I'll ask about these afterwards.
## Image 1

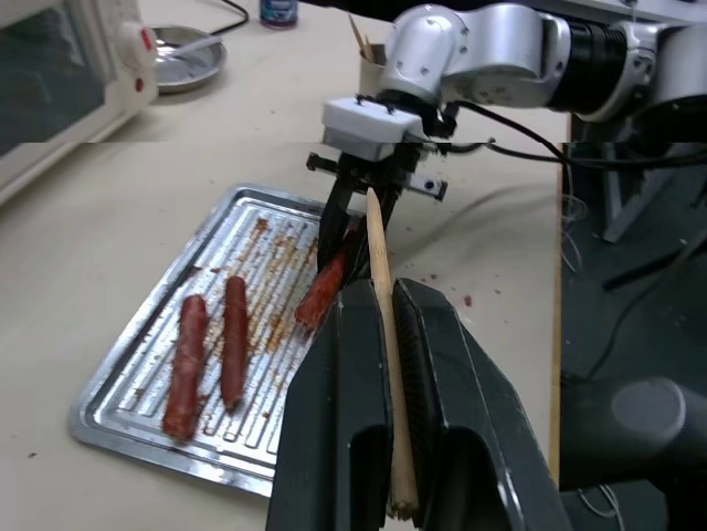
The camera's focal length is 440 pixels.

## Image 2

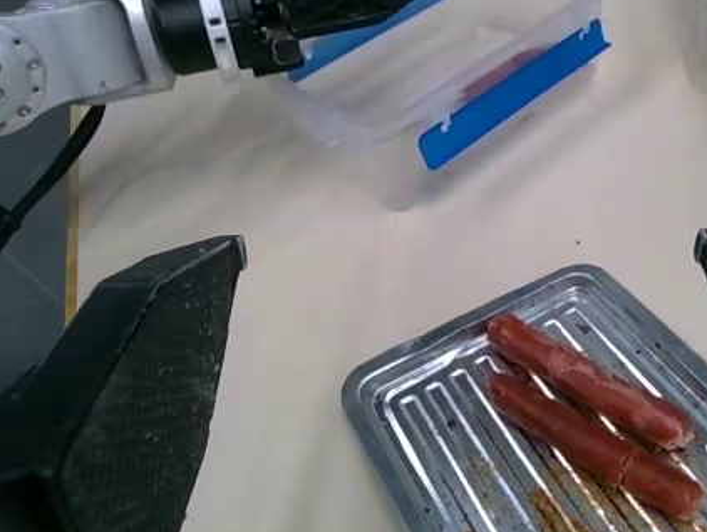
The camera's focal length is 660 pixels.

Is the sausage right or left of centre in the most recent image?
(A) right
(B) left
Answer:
A
